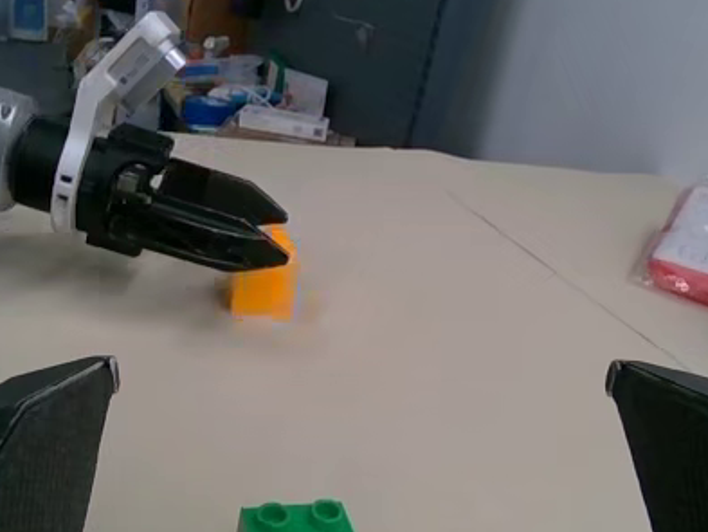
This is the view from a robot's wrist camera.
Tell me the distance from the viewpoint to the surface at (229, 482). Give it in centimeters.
Looks like 25.5 centimeters.
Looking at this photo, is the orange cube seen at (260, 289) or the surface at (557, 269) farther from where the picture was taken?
That would be the surface at (557, 269).
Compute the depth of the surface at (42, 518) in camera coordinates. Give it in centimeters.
7.2 centimeters or so.
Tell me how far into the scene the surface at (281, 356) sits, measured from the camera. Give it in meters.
I'd estimate 0.346 meters.
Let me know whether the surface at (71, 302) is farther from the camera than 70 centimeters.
No
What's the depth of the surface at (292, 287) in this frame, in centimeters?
About 37.9 centimeters from the camera.
